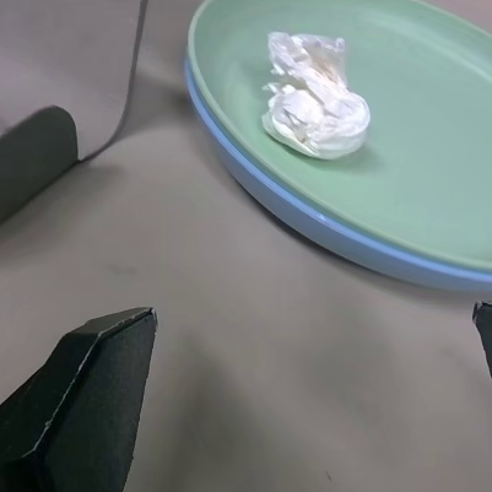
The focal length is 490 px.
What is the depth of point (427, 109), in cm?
21.0
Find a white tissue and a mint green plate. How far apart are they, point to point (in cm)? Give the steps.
White tissue: pixel (313, 117), depth ≈ 15.0 cm
Mint green plate: pixel (485, 169), depth ≈ 19.4 cm
Difference in the image plane ≈ 7.4 cm
Depth difference = 19.4 - 15.0 = 4.4 cm
Straight-line distance = √(difference in the image plane² + depth difference²) = √(7.4² + 4.4²) = 8.6 cm
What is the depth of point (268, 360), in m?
0.120
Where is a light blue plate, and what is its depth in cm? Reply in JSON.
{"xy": [362, 249], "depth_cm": 12.5}
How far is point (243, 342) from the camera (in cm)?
12.1
